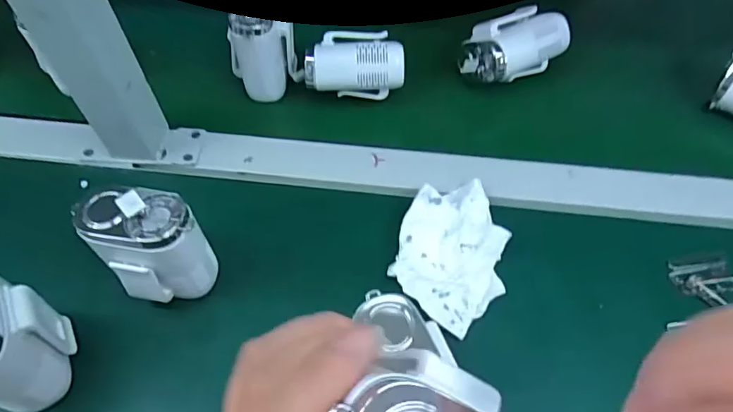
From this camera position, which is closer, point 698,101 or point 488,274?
point 488,274

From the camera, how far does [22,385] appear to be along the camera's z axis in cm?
28.6

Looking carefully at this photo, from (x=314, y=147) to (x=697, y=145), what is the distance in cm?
36.4

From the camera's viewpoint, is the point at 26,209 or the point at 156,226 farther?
the point at 26,209

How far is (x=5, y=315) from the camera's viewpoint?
0.271 meters

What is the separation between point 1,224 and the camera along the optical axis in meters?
0.446

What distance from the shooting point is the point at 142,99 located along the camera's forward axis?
38.1 cm

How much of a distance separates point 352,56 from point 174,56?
0.193 meters

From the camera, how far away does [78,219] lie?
29.2 cm

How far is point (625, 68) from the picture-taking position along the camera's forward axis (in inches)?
19.11

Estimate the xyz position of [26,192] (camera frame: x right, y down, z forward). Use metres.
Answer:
(-0.312, -0.013, 0.460)

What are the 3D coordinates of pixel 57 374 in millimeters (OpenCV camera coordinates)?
(-186, 102, 302)

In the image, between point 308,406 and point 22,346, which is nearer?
point 308,406

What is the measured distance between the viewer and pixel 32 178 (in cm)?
46.2

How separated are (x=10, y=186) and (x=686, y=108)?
63.3 cm

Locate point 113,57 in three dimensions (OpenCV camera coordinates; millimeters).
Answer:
(-173, -101, 342)

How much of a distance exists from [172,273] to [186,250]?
0.021 metres

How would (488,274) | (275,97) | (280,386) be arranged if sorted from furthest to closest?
(275,97) → (488,274) → (280,386)

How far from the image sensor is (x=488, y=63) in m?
0.433

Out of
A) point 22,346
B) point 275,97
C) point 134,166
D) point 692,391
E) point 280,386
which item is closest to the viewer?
point 692,391

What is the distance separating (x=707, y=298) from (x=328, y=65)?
33.4 centimetres

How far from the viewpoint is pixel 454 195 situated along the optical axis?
1.318 ft

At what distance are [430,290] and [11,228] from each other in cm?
38.1
